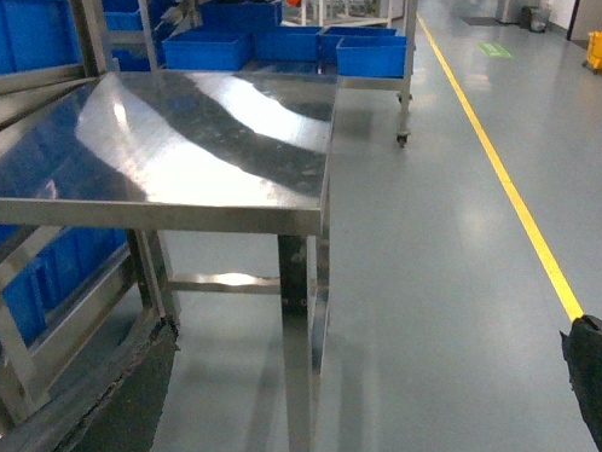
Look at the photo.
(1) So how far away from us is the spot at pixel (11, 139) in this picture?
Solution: 0.792 m.
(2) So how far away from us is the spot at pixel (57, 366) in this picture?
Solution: 1.099 m.
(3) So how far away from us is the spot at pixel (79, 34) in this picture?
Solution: 1.085 m.
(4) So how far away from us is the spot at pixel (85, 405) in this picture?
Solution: 0.074 m.
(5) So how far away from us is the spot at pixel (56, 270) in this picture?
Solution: 1.175 m.
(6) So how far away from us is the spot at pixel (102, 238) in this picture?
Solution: 1.385 m.
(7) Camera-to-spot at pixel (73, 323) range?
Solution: 1.157 m.
